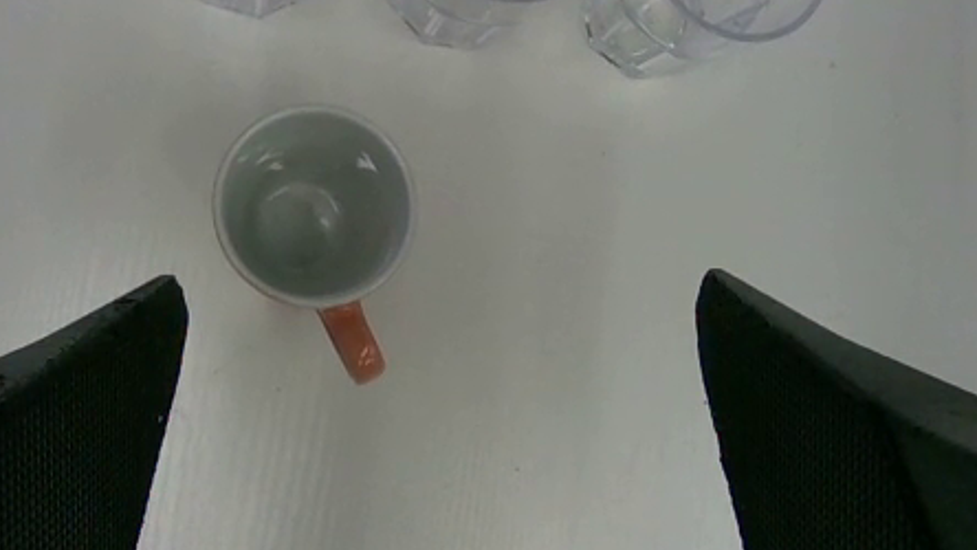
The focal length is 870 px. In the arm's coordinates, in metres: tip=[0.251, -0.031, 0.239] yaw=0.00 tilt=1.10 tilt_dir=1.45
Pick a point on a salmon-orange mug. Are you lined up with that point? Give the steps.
Salmon-orange mug: at (311, 203)
Spot straight below the gripper: (334, 329)
Offset right in the image ≈ -0.005 m
Offset up in the image ≈ 0.056 m
Image right, in the arm's axes = (cos(yaw), sin(yaw)) = (cos(0.00), sin(0.00)) = (1.000, 0.000)
Image up, in the arm's axes = (-sin(yaw), cos(yaw)) = (0.000, 1.000)
Move = offset right × image right + offset up × image up = -0.005 × (1.000, 0.000) + 0.056 × (0.000, 1.000) = (-0.005, 0.056) m
Target = tip + move = (0.251, -0.031) + (-0.005, 0.056) = (0.246, 0.025) m
Distance to move = √((-0.005)² + 0.056²) = 0.056 m
Lined up (within 0.02 m)? 0.056 ≥ 0.02, so no
